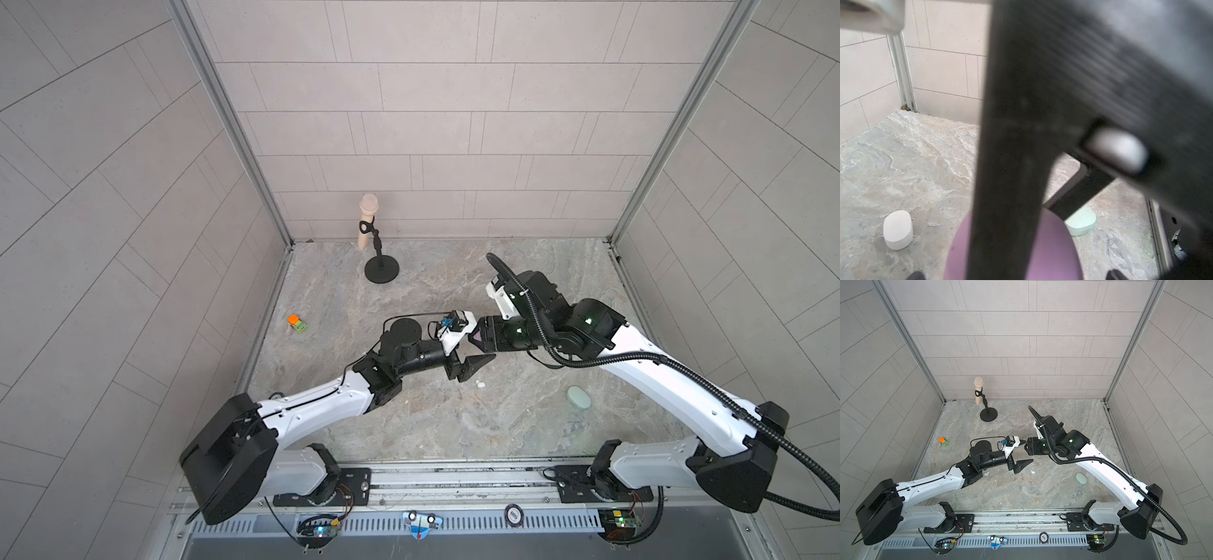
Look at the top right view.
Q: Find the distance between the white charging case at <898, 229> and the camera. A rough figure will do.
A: Depth: 0.37 m.
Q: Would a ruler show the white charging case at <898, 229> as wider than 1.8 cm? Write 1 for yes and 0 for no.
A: 1
